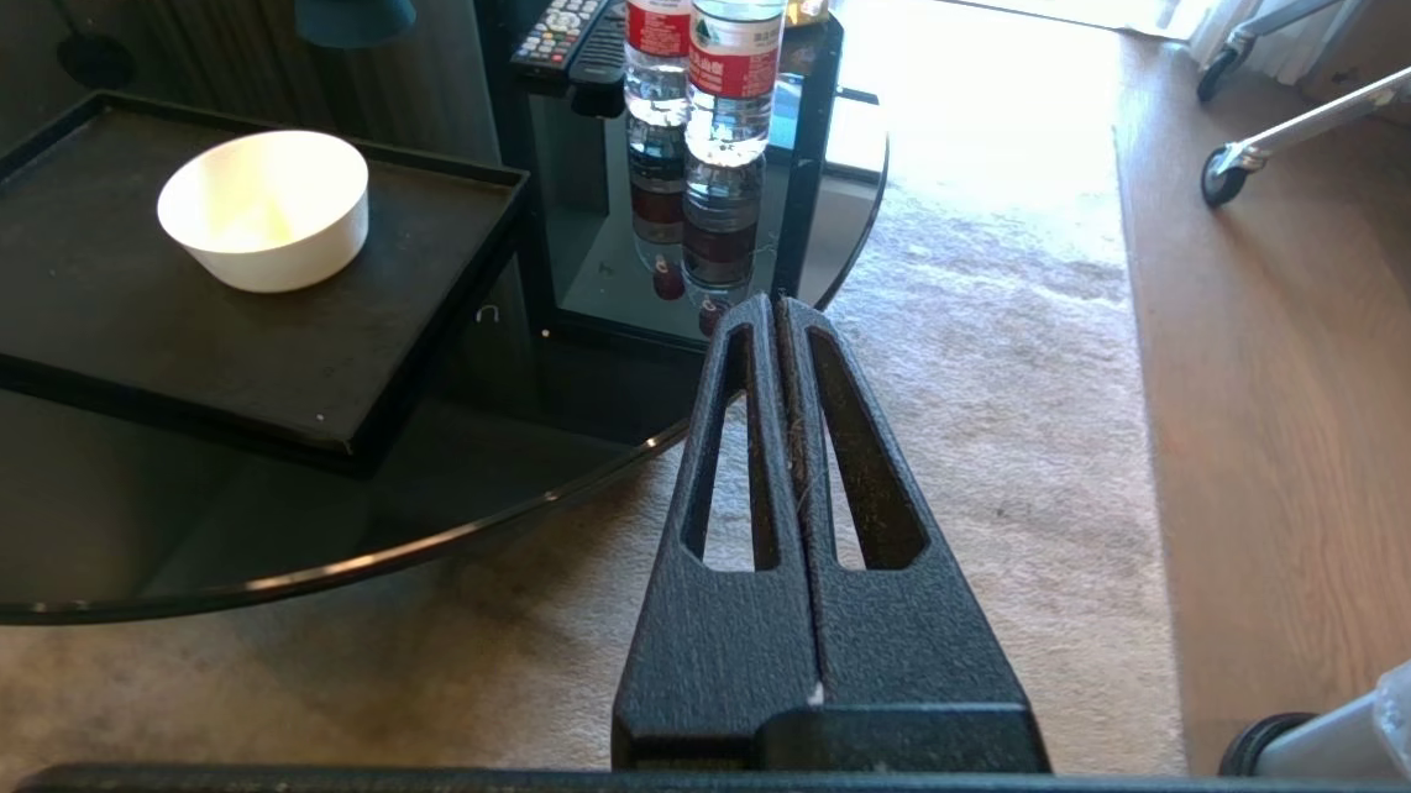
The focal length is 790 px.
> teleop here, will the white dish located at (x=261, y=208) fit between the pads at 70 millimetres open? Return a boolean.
false
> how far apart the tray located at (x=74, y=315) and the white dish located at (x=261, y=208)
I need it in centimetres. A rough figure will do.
Around 12 centimetres, point to point.
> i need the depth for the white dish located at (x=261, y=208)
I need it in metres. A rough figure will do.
It's 0.52 metres away.
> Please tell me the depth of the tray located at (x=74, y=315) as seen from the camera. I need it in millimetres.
Roughly 464 millimetres from the viewpoint.
